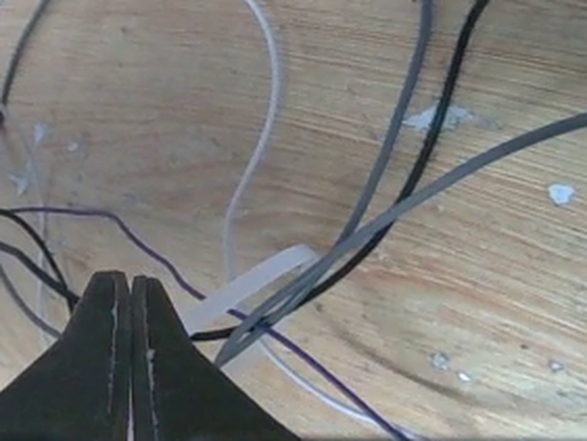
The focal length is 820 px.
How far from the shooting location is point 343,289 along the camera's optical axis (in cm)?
24.3

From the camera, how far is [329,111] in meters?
0.236

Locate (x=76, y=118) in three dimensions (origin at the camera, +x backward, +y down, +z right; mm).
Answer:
(-316, -41, -86)

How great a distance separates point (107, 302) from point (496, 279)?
0.117 m

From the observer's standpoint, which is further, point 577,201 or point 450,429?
point 450,429

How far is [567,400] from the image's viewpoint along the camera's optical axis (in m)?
0.205

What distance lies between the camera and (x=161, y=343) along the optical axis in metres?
0.105

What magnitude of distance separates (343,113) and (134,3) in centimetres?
9.8

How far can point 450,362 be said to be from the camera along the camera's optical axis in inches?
8.82

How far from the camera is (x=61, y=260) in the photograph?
33.7 centimetres

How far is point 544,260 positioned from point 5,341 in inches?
10.52

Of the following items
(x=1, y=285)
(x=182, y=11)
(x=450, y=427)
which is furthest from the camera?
(x=1, y=285)

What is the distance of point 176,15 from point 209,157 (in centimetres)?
4.9

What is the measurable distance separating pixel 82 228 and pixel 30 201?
40 mm

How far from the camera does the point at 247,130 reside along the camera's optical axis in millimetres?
258

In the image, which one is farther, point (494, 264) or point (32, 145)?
point (32, 145)

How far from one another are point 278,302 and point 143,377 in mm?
160

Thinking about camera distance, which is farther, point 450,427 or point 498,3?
point 450,427

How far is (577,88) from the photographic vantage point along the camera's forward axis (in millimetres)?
192

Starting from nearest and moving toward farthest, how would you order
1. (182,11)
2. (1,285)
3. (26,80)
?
(182,11) → (26,80) → (1,285)

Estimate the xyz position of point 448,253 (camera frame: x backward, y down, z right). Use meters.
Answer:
(-0.219, 0.008, 0.039)

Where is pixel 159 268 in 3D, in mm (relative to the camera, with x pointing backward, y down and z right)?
(-296, 17, -49)

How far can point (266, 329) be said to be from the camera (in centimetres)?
26.3
